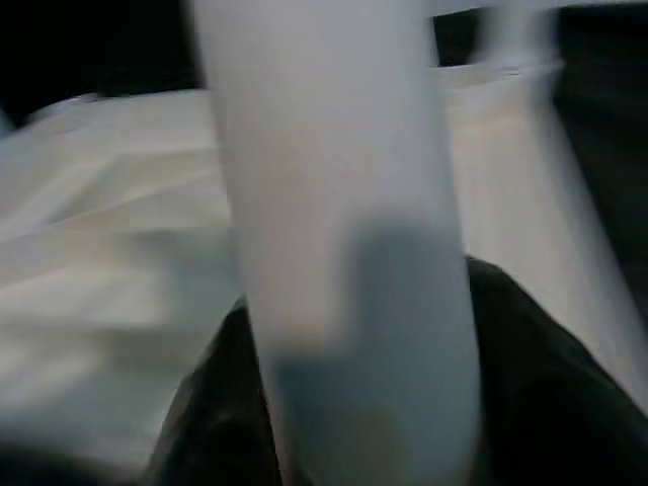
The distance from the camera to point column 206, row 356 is 0.064 m.
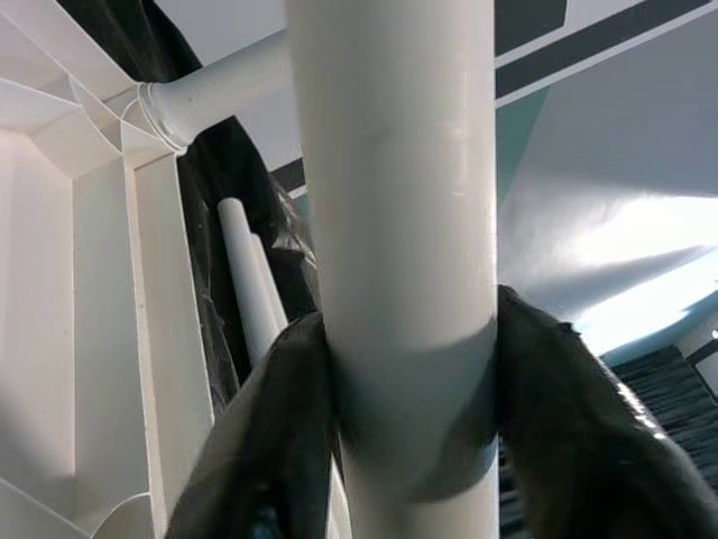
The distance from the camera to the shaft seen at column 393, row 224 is 0.069 m.
